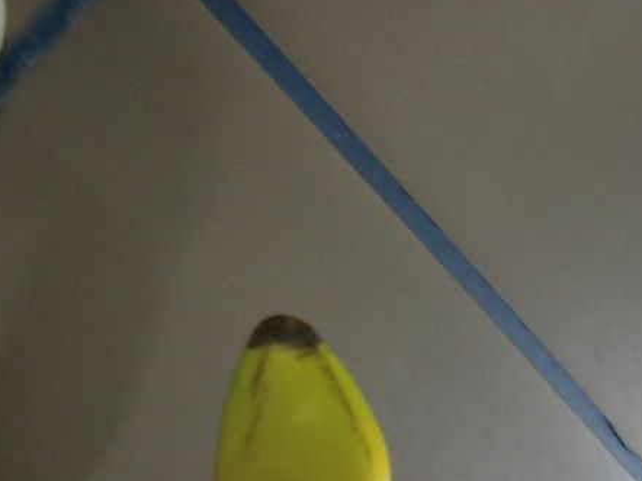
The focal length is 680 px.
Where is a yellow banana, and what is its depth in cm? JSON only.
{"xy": [301, 480], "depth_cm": 12.1}
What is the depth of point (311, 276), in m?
0.250
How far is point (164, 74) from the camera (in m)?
0.231
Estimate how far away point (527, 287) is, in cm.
27.9
